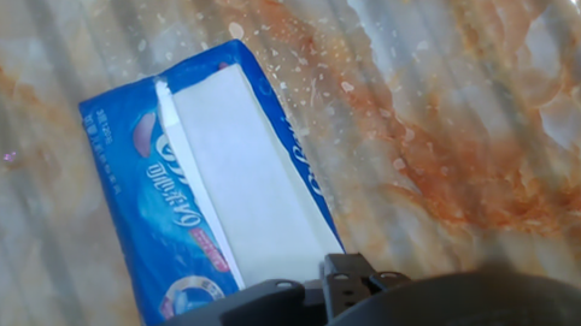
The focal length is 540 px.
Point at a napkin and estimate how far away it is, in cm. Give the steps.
Location: (253, 183)
Edge pixels: (212, 204), (291, 160)
Span in pixels = √((291 − 212)² + (204 − 160)²) = 90 px
Actual span ≈ 4.3 cm
Distance from the camera = focal length × actual span ÷ span in pixels = 540 × 4.3 ÷ 90 = 25.8 cm
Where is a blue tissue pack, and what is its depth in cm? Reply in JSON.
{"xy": [151, 212], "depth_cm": 24.8}
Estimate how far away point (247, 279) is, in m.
0.248
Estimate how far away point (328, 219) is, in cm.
26.6
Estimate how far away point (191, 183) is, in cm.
24.8
